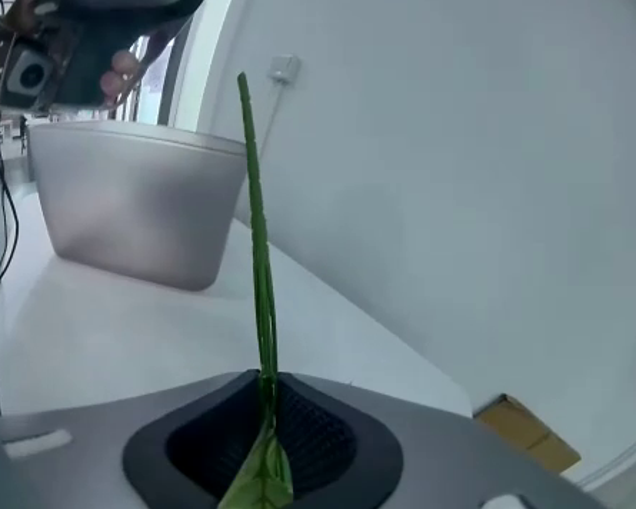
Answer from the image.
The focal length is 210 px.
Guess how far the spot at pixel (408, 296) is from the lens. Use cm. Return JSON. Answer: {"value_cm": 61.8}
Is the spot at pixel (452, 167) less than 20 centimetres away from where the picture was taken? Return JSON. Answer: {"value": false}
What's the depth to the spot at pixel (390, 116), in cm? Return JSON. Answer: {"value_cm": 51.3}
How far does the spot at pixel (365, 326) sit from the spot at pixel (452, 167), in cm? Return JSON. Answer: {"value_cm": 43.4}
